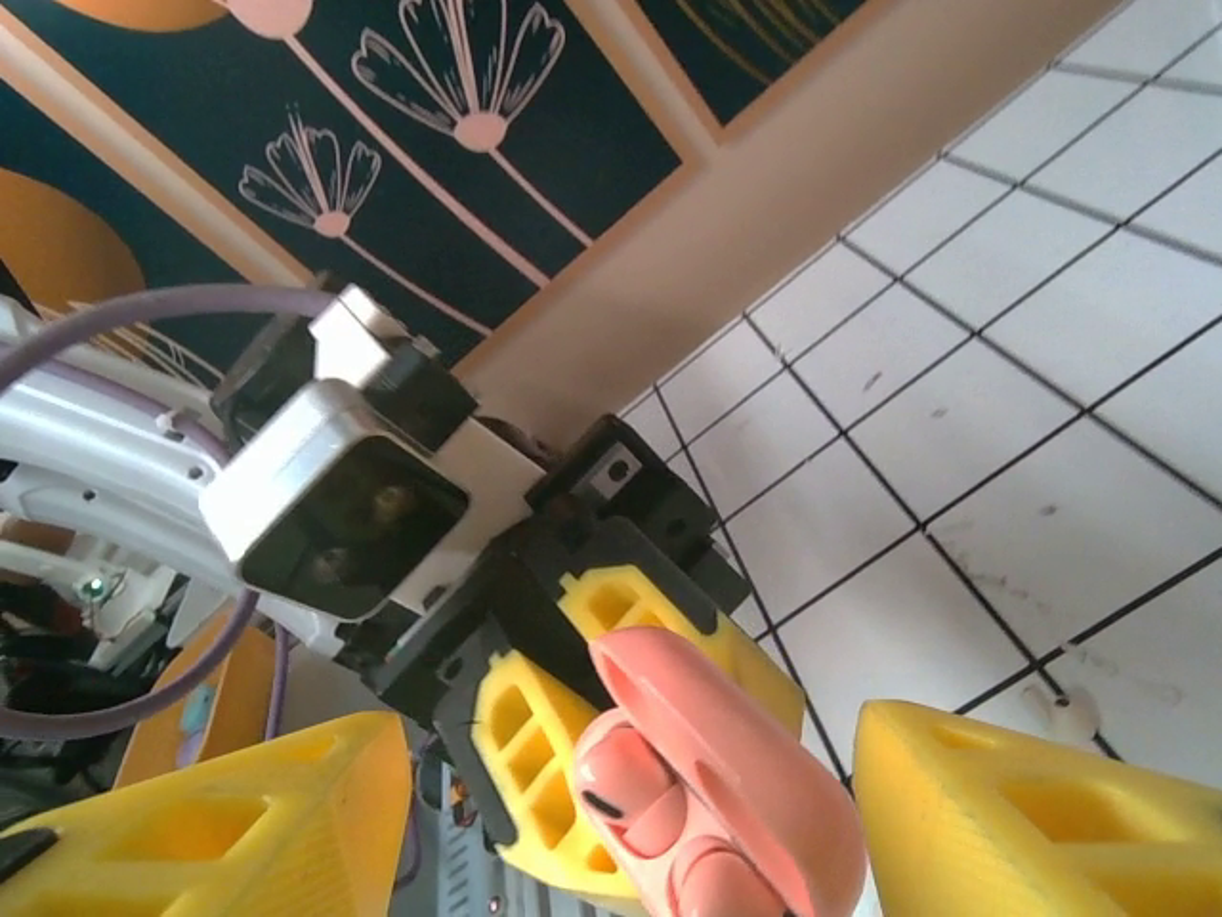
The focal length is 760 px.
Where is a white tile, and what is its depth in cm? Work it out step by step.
Location: (951, 428)
Edge pixels: (886, 477), (1026, 375)
Apparent size = sqrt((1026 - 886)**2 + (477 - 375)**2) = 173 px
Actual size ~ 9.5 cm
Distance = focal length * actual size / apparent size = 760 * 9.5 / 173 = 41.7 cm
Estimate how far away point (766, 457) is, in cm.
52.6
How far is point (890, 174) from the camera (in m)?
0.672
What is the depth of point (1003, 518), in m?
0.379
